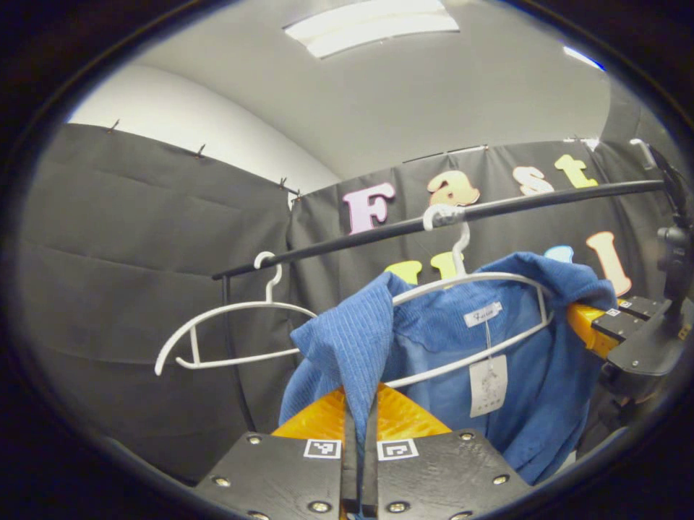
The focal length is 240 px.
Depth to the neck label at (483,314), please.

21.0 centimeters

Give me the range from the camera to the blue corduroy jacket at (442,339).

21.0 centimeters

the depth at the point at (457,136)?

190.7 centimeters

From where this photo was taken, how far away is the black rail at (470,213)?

22.7 centimeters

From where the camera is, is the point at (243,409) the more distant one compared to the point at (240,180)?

No

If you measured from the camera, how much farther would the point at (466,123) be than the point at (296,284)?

62.3 centimeters

